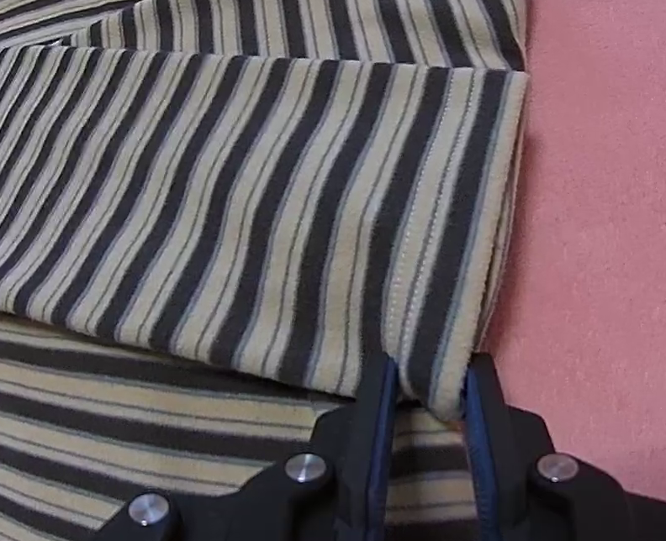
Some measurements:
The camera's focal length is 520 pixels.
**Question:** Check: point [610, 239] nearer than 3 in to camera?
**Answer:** No

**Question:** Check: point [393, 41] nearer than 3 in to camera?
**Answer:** No

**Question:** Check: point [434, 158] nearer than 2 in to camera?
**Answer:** No

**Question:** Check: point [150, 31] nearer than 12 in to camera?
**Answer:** Yes

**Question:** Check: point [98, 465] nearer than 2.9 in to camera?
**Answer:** No

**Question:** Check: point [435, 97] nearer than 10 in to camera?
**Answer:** Yes

